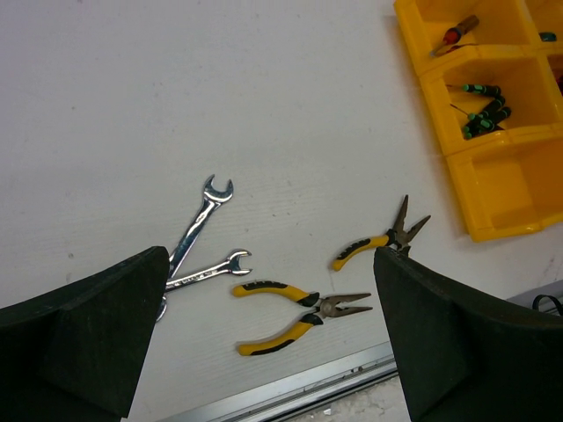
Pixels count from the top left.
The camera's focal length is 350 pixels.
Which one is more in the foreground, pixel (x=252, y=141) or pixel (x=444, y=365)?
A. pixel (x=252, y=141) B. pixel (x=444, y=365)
B
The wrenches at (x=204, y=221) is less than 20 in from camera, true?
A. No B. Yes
B
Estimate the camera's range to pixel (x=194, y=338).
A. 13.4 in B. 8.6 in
A
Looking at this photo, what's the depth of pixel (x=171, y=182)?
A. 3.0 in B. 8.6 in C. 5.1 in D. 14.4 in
D
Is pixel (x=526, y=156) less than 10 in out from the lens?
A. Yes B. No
B
